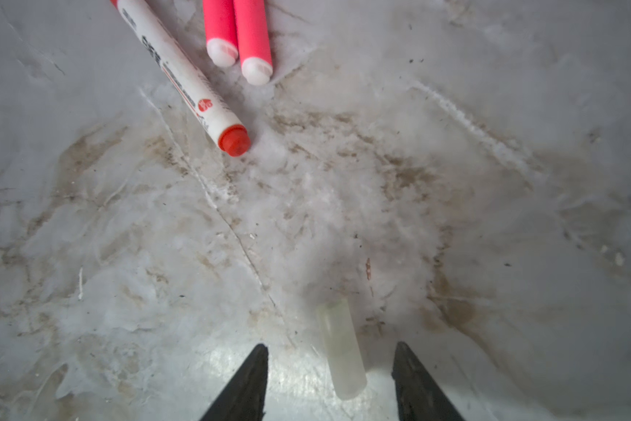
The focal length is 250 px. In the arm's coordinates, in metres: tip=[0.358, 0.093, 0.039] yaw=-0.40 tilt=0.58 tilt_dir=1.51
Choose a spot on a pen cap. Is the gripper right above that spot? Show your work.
Pen cap: pixel (341, 340)
Going straight down, the gripper lands at: (342, 334)
Offset right in the image ≈ -0.001 m
Offset up in the image ≈ -0.003 m
Image right, in the arm's axes = (cos(yaw), sin(yaw)) = (cos(-0.40), sin(-0.40)) = (0.921, -0.389)
Image up, in the arm's axes = (-sin(yaw), cos(yaw)) = (0.389, 0.921)
Move = offset right × image right + offset up × image up = -0.001 × (0.921, -0.389) + (-0.003) × (0.389, 0.921) = (-0.002, -0.002) m
New position = tip + move = (0.358, 0.093) + (-0.002, -0.002) = (0.356, 0.091) m
Distance to move = √((-0.002)² + (-0.002)²) = 0.003 m
Lined up (within 0.02 m)? 0.003 < 0.02, so yes
